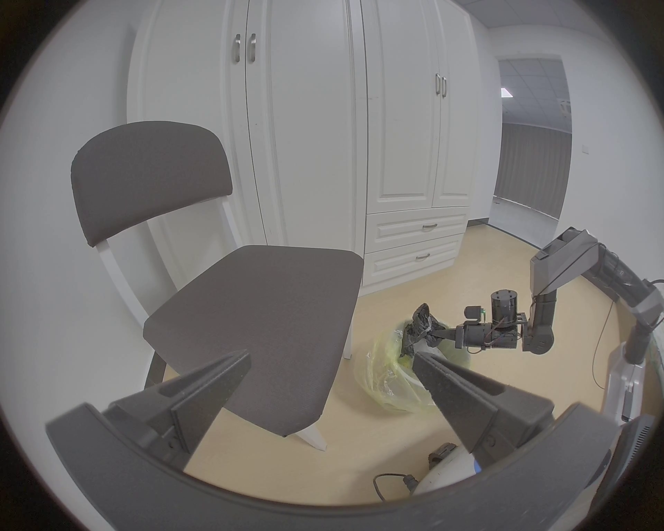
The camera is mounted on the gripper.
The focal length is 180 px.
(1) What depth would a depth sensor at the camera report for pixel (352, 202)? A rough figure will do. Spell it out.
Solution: Sixty-six centimetres
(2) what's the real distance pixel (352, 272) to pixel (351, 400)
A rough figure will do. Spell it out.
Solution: Forty-five centimetres
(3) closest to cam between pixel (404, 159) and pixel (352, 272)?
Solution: Pixel (352, 272)
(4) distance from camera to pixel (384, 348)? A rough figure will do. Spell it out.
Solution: Forty-two centimetres
